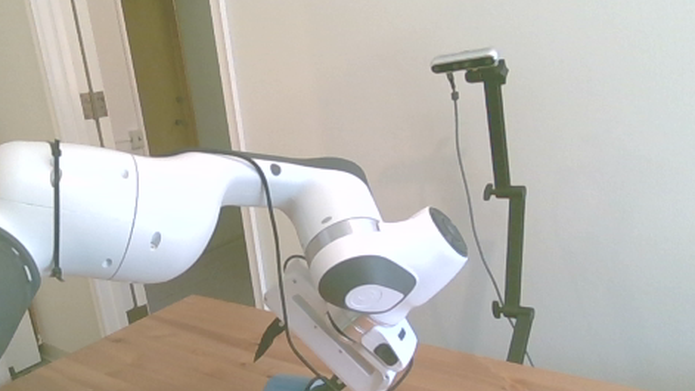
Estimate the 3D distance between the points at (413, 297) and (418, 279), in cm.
3.2
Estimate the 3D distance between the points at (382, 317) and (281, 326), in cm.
16.3
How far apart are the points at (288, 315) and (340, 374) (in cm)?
10.1
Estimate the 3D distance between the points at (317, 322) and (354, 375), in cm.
8.3
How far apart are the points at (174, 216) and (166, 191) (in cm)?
2.1
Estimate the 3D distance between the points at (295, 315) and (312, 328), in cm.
2.7
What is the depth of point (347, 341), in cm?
72.5
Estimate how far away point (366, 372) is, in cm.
74.0
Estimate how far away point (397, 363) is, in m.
0.70
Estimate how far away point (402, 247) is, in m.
0.60
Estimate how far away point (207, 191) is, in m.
0.49
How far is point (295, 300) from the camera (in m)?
0.75
